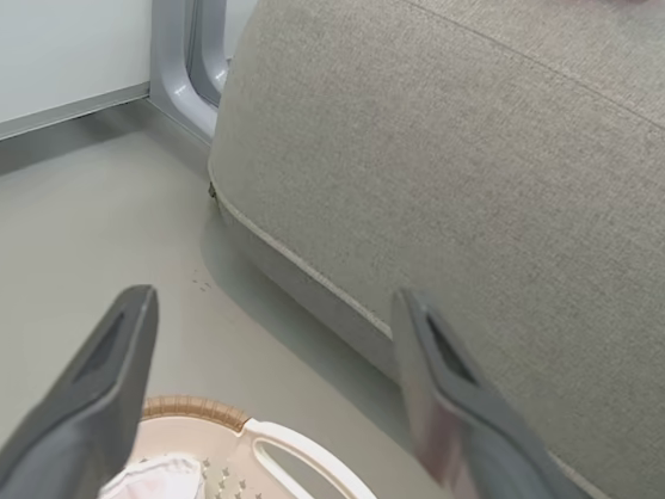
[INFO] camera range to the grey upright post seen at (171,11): 70 centimetres
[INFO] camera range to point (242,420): 34 centimetres
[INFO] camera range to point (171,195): 72 centimetres
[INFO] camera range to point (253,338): 59 centimetres
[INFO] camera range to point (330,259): 49 centimetres
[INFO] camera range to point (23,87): 60 centimetres
